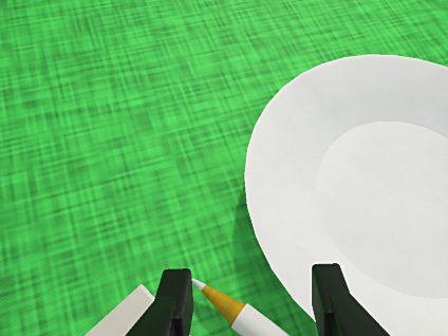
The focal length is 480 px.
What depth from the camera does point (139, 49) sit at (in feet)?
1.010

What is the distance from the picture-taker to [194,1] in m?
0.335

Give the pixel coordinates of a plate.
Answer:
(426,213)

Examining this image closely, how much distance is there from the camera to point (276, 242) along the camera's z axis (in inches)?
9.00

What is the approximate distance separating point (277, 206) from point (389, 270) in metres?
0.064

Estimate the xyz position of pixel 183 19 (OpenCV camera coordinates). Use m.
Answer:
(-0.028, -0.101, 0.325)

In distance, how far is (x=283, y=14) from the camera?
0.335 metres

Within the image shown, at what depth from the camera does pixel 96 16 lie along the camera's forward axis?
0.320m

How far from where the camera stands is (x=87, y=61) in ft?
0.982

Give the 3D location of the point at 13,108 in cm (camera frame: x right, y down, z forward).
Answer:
(-11.8, -3.4, 27.8)

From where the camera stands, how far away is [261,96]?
295 mm

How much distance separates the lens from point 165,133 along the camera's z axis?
27.6cm
